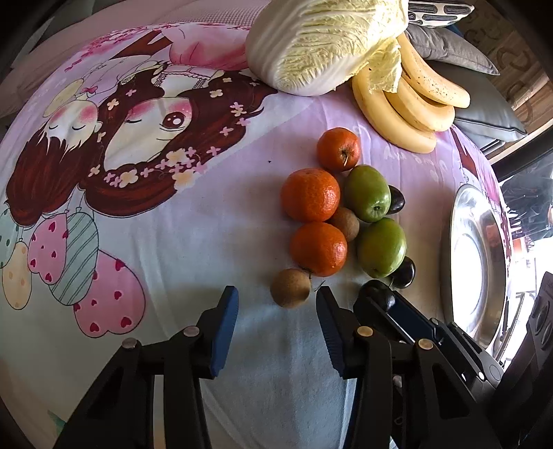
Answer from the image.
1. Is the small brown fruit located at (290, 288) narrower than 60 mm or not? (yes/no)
Yes
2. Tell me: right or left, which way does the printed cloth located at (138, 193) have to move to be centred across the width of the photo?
right
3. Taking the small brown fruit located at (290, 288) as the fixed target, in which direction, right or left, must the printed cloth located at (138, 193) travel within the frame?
right
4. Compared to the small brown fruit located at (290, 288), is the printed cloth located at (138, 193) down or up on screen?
up
